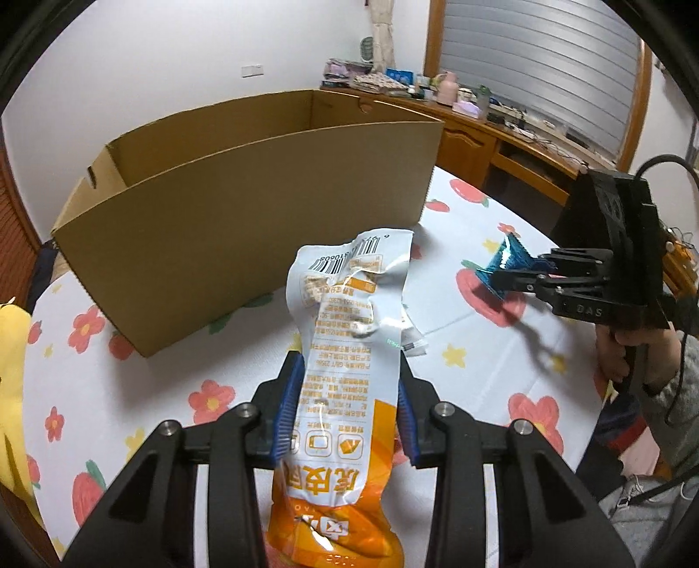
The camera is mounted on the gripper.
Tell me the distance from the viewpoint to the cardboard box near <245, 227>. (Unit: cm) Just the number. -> 15.9
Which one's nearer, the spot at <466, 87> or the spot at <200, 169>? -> spot at <200, 169>
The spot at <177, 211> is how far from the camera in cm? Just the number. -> 11.9
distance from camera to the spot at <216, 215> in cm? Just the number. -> 13.9
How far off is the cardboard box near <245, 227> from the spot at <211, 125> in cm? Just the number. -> 23.2
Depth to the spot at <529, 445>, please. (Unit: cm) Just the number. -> 5.2
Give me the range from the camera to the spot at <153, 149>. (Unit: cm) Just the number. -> 23.4
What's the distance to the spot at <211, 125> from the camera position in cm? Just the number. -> 26.7
